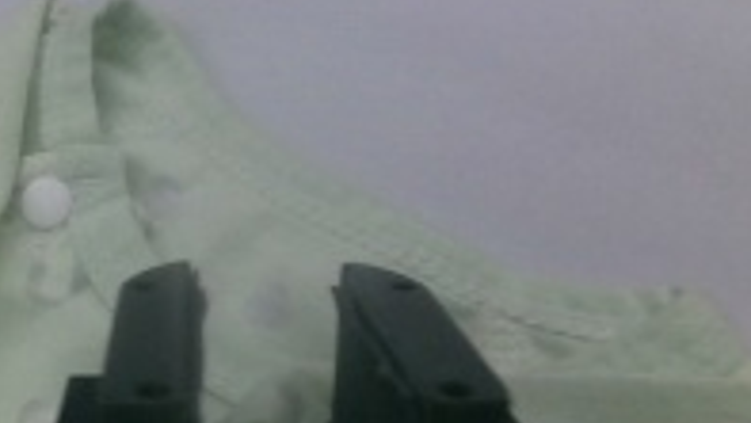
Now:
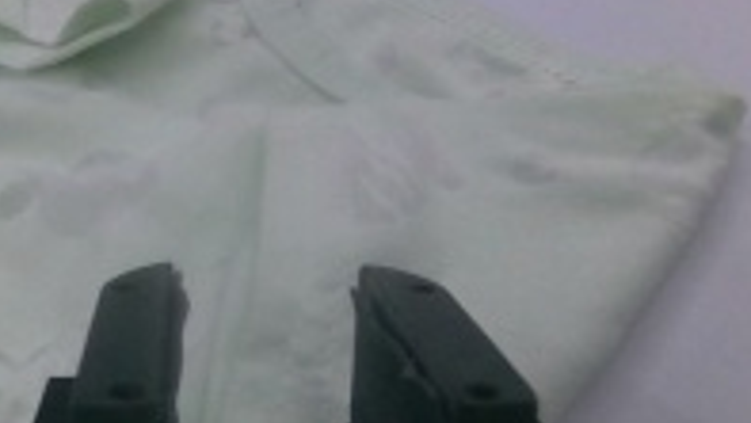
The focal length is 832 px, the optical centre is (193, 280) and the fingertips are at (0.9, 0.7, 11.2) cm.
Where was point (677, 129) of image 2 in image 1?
out of view
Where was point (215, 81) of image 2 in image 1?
[39, 368]
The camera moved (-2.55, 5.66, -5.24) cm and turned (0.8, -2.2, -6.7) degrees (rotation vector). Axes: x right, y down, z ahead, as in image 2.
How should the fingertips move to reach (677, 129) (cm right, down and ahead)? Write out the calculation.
Match in image 1: out of view, so can't triangulate
Depth ≈ 16.1 cm
Right of the camera ≈ 9.5 cm
Down from the camera ≈ -3.0 cm
From the fingertips = (right, down, depth) - fingertips = (9.5, -3.0, 16.1) - (0.9, 0.7, 11.2) = (8.6, -3.7, 4.9) cm
Would the fingertips close on that exact spot? no
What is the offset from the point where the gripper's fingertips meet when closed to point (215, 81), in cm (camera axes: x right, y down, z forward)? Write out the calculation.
Match in image 1: (39, 368)
Lens distortion: small
Corrected for the turn = (39, 368) rotated by (-0.8, 2.2, 6.7) degrees = (62, 362)
Parallax in y = 362 - 81 = 281 px
Pixels from centre = 362 - 280 = 82 px
Depth = (focal length × move down - pixels from centre × move ahead) / parallax = (832 × 5.66 - 82 × (-5.24)) / 281 = (4709.12 - (-429.68)) / 281 = 5138.8 / 281 = 18.3 cm
Right of the camera = (x - centre x) × depth / focal length = (215 - 193) × 18.3 / 832 = 0.5 cm
Down from the camera = (y - centre y) × depth / focal length = (81 - 280) × 18.3 / 832 = -4.4 cm
From the fingertips = (right, down, depth) - fingertips = (0.5, -4.4, 18.3) - (0.9, 0.7, 11.2) = (-0.4, -5.1, 7.1) cm
Would the fingertips close on that exact spot? no
